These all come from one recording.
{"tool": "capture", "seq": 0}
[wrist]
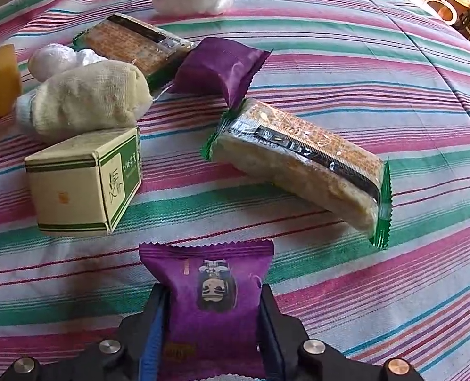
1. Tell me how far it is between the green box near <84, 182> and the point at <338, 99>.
18.7 centimetres.
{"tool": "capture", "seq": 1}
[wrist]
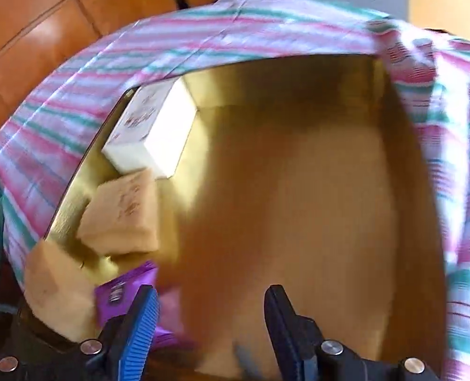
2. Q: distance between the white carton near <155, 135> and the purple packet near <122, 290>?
13.8 centimetres.
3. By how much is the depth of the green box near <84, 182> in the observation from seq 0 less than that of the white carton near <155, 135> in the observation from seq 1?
16.2 centimetres.
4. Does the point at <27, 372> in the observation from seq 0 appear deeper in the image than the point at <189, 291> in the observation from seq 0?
No.
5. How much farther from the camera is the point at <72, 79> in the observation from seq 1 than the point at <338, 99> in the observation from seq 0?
34.5 centimetres.
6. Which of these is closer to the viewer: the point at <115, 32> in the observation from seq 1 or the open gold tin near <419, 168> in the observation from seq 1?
The open gold tin near <419, 168> in the observation from seq 1.
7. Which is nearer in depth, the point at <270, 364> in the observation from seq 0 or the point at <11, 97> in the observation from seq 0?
The point at <270, 364> in the observation from seq 0.
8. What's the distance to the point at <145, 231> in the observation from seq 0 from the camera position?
14.4 centimetres.
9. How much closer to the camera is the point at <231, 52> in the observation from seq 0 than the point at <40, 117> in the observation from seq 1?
31.5 centimetres.
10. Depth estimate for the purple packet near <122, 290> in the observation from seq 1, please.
17.1 centimetres.
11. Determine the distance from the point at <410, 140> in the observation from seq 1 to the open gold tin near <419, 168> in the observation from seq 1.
2.5 centimetres.
